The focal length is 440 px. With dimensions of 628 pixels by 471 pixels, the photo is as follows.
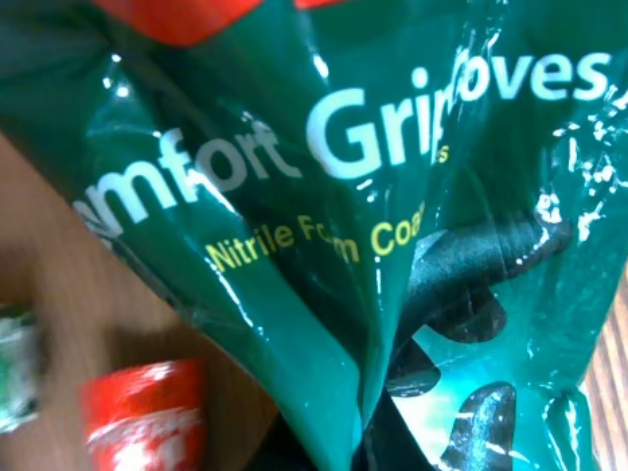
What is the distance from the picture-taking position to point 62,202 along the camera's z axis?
15.7cm

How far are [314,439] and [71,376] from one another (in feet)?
0.400

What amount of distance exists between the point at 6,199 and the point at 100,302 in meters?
0.047

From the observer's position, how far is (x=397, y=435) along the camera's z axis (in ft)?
0.212

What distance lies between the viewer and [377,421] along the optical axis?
0.228 ft

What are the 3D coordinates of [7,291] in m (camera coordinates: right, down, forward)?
(-0.104, 0.019, 0.154)

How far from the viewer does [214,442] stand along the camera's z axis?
6.18 inches

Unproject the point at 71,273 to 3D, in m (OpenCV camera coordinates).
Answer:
(-0.084, 0.013, 0.156)

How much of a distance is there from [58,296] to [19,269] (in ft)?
0.052

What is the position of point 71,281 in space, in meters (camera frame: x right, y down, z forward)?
(-0.084, 0.016, 0.156)

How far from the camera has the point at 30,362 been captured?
15.4cm

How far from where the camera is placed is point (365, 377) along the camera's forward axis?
0.078 m

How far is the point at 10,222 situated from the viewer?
0.155 meters

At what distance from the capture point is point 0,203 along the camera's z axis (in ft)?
0.510

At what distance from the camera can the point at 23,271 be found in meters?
0.155

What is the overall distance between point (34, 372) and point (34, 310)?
0.021 m
